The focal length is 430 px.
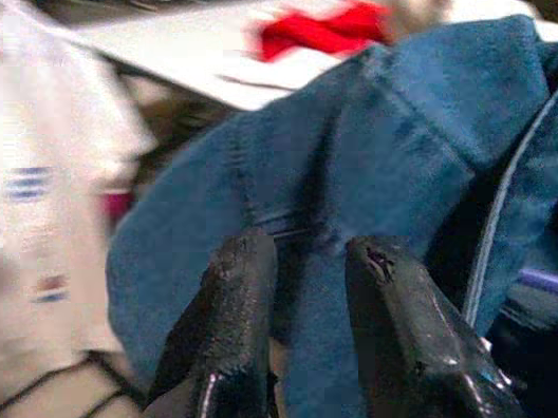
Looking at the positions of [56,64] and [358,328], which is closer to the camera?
[358,328]

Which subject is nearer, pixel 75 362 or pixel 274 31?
pixel 274 31

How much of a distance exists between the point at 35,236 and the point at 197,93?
0.32m

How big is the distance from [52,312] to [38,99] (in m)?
0.38

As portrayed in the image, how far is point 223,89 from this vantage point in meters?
0.52

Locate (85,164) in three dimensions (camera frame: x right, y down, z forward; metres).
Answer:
(-0.252, -0.058, 0.562)

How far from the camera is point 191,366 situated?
0.200ft

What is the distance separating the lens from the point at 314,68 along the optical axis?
1.764 ft

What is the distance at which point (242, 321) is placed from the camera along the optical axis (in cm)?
6.7

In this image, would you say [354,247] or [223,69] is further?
[223,69]

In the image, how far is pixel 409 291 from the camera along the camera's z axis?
71 millimetres

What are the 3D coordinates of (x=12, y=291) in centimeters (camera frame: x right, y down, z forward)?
(-41.0, 12.8, 65.6)

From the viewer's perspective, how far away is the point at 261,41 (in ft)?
1.91

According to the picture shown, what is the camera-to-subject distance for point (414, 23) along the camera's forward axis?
530mm

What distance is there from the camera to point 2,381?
780 mm

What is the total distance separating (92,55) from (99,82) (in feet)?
0.10
